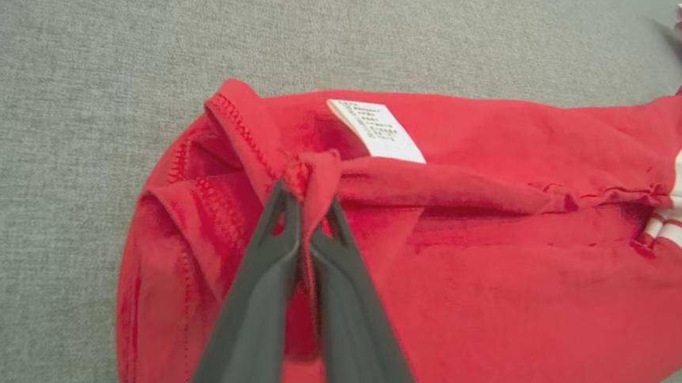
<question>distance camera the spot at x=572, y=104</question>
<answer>around 266 millimeters</answer>
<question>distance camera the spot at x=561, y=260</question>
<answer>around 207 millimeters</answer>
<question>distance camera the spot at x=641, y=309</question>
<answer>around 232 millimeters</answer>
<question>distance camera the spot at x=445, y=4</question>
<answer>around 247 millimeters</answer>
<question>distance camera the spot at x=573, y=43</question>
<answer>around 304 millimeters</answer>
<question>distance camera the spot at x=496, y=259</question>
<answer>around 189 millimeters</answer>
